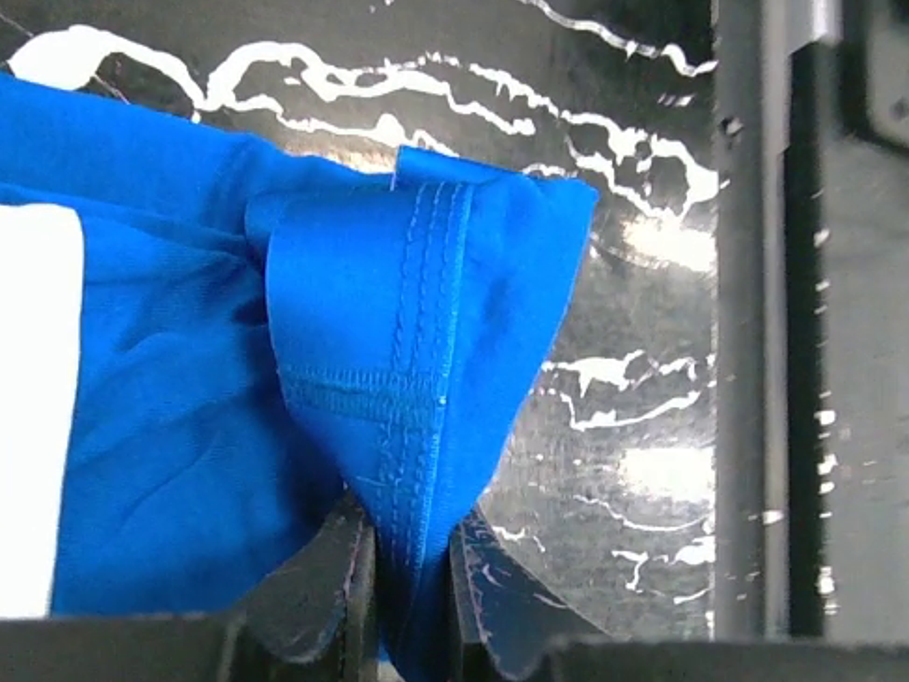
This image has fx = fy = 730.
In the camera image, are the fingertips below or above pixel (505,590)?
above
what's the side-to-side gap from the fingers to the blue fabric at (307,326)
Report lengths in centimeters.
left: 1.6
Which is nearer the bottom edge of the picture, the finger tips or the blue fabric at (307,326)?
the finger tips
